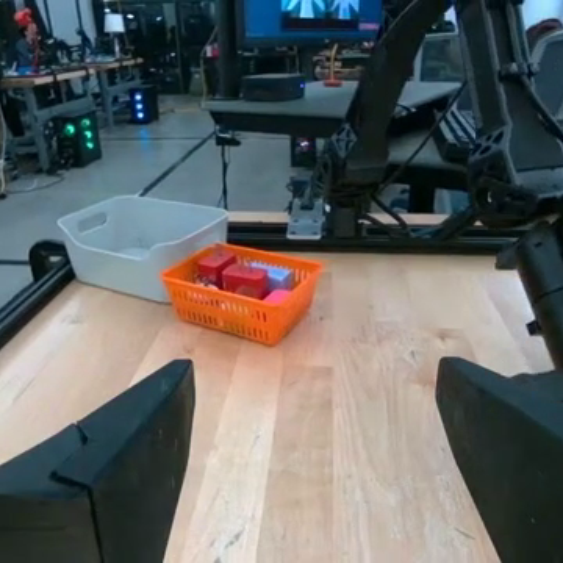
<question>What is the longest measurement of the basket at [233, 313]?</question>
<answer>6.2 inches</answer>
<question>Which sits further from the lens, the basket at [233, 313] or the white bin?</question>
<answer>the white bin</answer>
